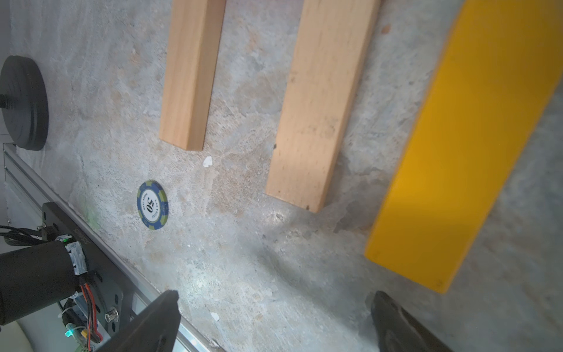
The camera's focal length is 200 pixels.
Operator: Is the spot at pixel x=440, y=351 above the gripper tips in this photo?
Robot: No.
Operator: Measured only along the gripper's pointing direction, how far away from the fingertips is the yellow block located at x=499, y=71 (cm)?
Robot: 0.9 cm.
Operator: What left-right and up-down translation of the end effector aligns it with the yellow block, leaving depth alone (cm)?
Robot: Right by 7.1 cm, up by 9.0 cm.
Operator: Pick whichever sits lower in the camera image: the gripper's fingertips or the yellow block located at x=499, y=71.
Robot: The gripper's fingertips.
